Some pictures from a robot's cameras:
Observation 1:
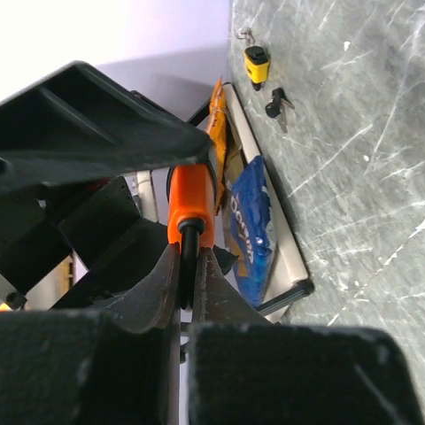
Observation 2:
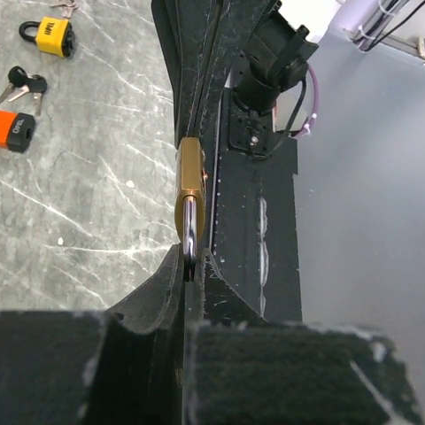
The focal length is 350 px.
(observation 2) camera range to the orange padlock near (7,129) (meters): 0.386
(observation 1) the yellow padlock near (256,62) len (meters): 0.058
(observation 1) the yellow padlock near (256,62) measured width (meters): 0.037
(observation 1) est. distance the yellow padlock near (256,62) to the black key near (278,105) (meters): 0.076
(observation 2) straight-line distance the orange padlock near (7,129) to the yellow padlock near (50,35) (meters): 0.157
